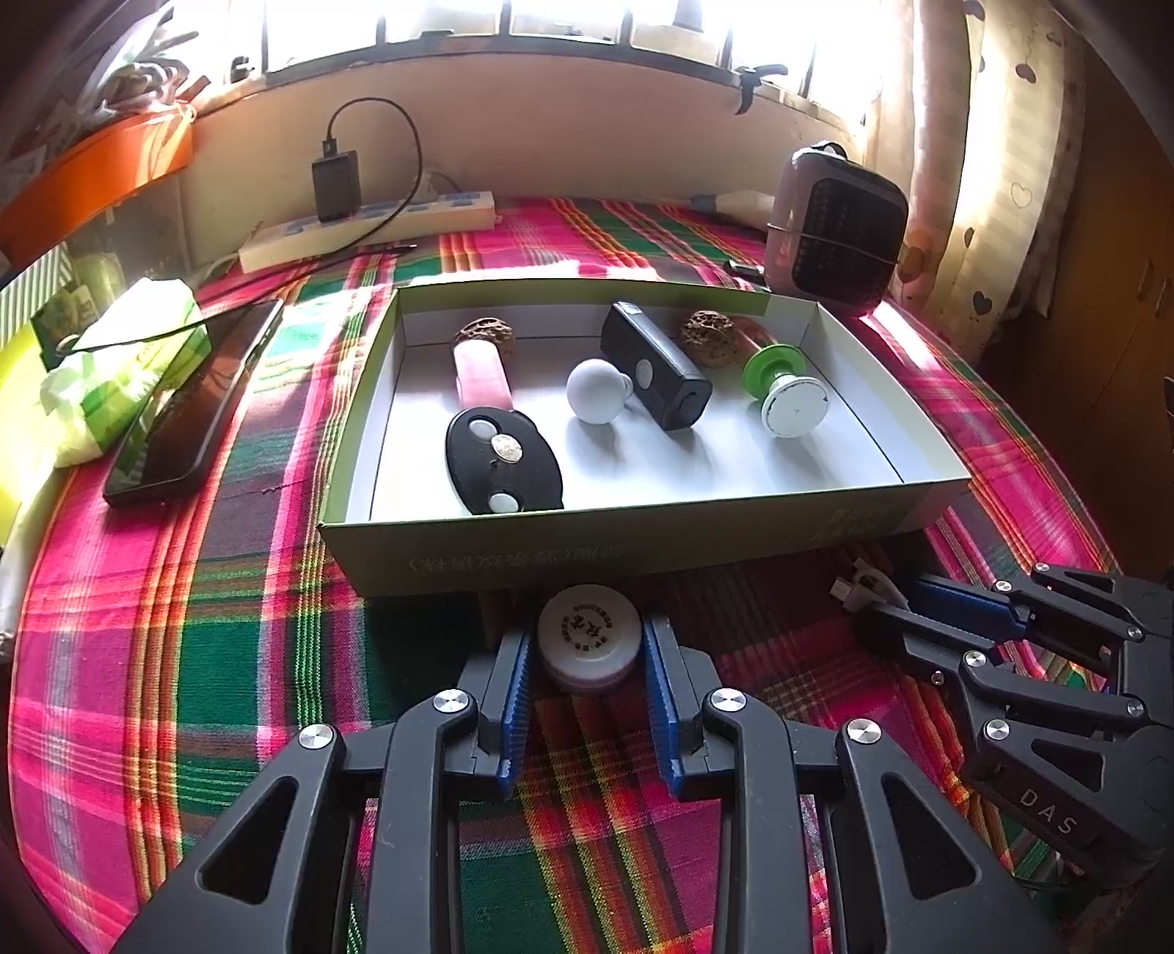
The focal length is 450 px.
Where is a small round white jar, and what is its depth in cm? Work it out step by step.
Location: (589, 635)
Edges: (589, 584), (589, 693)
Size in the image = 693 - 584 = 109 px
Real size: about 2.8 cm
Depth = focal length * real size / size in the image = 450 * 2.8 / 109 = 11.6 cm
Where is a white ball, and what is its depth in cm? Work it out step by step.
Location: (596, 391)
Edges: (571, 372), (621, 412)
Size in the image = sqrt((621 - 571)^2 + (412 - 372)^2) = 64 px
Real size: about 2.5 cm
Depth = focal length * real size / size in the image = 450 * 2.5 / 64 = 17.6 cm
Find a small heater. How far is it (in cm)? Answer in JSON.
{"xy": [837, 228], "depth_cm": 25.3}
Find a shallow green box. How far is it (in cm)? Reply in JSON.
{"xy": [661, 540], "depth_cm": 12.4}
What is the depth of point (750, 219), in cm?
43.9
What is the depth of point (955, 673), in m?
0.090
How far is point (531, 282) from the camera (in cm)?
20.0
